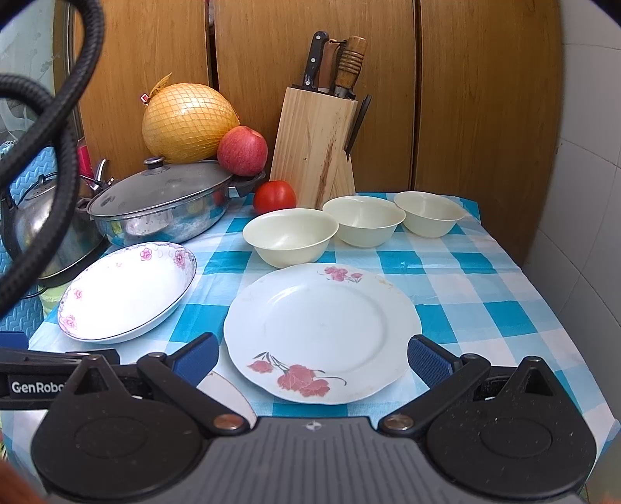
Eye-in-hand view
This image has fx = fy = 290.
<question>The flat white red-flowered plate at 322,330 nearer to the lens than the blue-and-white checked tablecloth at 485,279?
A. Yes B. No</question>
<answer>A</answer>
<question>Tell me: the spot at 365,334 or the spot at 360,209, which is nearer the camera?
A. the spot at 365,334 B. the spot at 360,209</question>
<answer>A</answer>
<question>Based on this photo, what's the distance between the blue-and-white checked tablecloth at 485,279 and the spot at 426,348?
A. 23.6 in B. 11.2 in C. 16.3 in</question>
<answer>B</answer>
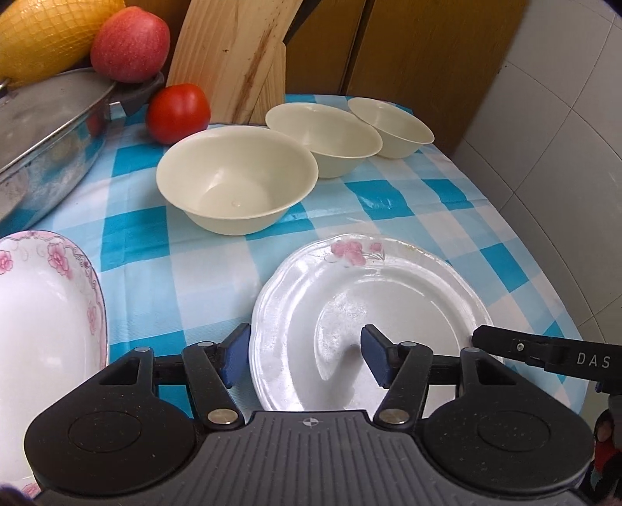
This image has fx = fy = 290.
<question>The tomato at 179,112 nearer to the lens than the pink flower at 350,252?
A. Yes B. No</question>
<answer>B</answer>
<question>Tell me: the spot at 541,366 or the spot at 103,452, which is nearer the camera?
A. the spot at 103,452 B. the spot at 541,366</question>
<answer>A</answer>
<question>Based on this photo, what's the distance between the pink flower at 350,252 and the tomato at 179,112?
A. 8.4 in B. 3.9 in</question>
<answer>A</answer>
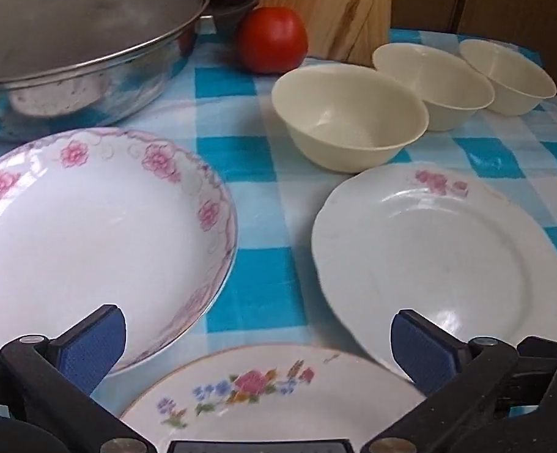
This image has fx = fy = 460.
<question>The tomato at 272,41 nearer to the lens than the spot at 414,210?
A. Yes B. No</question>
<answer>B</answer>
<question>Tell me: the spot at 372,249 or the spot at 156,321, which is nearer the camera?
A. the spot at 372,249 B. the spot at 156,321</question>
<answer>B</answer>
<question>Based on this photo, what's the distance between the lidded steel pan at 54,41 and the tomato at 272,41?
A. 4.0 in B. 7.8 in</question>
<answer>B</answer>
